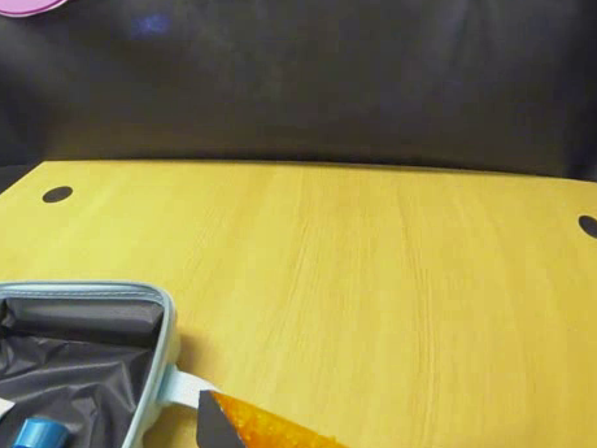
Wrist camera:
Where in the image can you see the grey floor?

Grey floor not visible

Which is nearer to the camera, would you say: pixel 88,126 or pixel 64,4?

Pixel 64,4

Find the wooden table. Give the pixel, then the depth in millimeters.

362,308, 417 millimeters

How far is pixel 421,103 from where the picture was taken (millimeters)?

621 millimeters

